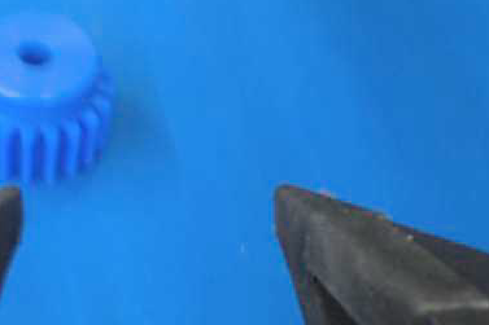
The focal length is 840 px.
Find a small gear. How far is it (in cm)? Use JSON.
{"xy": [30, 84], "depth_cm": 31.2}
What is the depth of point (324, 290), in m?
0.140
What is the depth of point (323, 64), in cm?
40.6
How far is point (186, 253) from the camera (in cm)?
32.5
